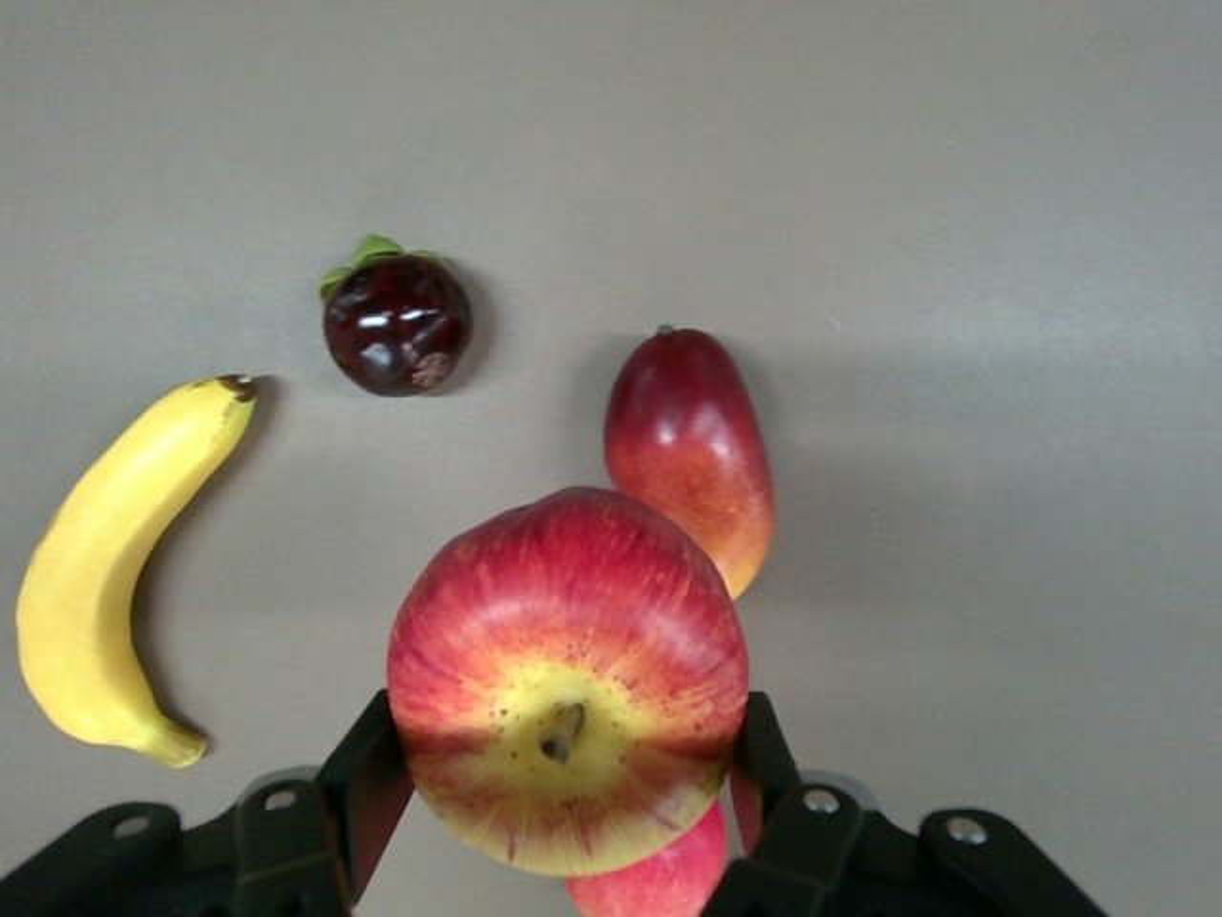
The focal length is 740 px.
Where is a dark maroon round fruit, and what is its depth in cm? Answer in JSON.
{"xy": [396, 321], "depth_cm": 29.2}
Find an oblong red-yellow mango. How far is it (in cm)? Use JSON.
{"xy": [688, 457], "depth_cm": 29.2}
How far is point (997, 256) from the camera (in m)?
0.338
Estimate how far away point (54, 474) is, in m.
0.348
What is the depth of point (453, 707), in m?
0.130
